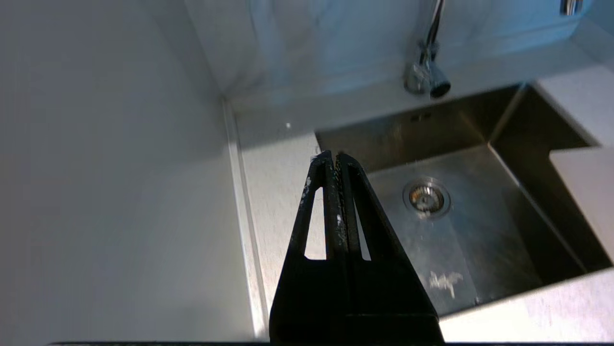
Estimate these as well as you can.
(1) Quick one: depth of the faucet at (426, 72)? (in cm) Round it.
Solution: roughly 63 centimeters
(2) What's the camera's distance to the spot at (364, 57)? (in cm) Round it.
Solution: roughly 66 centimeters
(3) Looking at this photo, what's the depth of the spot at (183, 113)? (in cm) Round it.
Solution: roughly 37 centimeters
(4) Tell me how far into the scene the spot at (389, 193) sits, measured from the camera. (in cm) Round it.
Solution: roughly 81 centimeters
(5) depth from camera for the spot at (476, 68)
(in cm) Round it.
Solution: roughly 72 centimeters
(6) Depth to the spot at (431, 131), please. (in cm) Round it.
Solution: roughly 76 centimeters
(7) Which is closer to where the photo was taken from, the spot at (487, 160) or the spot at (557, 199)?
Solution: the spot at (557, 199)
